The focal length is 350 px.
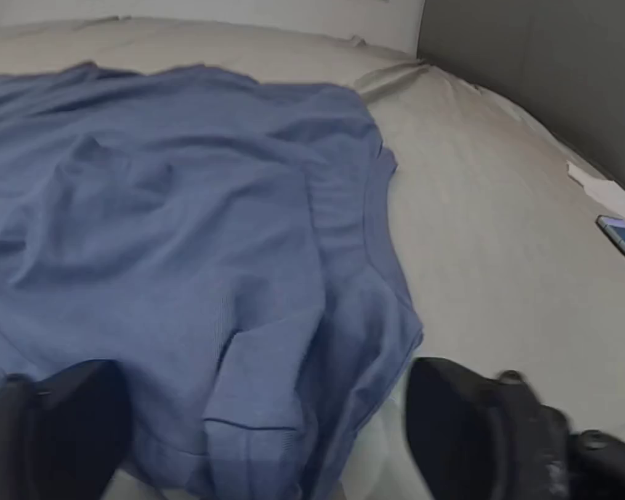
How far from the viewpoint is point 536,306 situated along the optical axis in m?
0.210

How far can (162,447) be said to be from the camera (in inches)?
5.53

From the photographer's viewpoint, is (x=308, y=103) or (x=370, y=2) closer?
(x=308, y=103)

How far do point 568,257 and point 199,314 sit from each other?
0.304 meters

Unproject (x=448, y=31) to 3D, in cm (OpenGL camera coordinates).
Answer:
(49.7, 73.5, -99.8)

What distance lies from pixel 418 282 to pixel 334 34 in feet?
4.524

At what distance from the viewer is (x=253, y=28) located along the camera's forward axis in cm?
112.5

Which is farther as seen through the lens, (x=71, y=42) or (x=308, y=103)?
(x=71, y=42)

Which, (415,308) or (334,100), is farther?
(334,100)

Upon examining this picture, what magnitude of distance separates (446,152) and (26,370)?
1.452 feet

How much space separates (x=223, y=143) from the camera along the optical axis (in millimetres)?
263

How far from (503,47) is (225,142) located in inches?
33.87

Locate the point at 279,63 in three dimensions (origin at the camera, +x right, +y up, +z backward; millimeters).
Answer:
(-60, 364, -617)

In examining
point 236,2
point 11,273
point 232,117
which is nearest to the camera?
point 11,273

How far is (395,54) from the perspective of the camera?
1117 mm

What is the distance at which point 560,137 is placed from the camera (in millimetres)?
595

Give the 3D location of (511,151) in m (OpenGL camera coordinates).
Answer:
(0.300, 0.136, -0.455)

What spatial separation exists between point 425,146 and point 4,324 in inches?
16.43

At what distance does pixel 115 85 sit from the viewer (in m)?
0.331

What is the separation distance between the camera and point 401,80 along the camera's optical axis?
68.9 centimetres

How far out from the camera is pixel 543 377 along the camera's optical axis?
0.166 m

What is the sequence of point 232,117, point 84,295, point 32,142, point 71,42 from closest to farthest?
point 84,295
point 32,142
point 232,117
point 71,42

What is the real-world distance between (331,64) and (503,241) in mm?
611
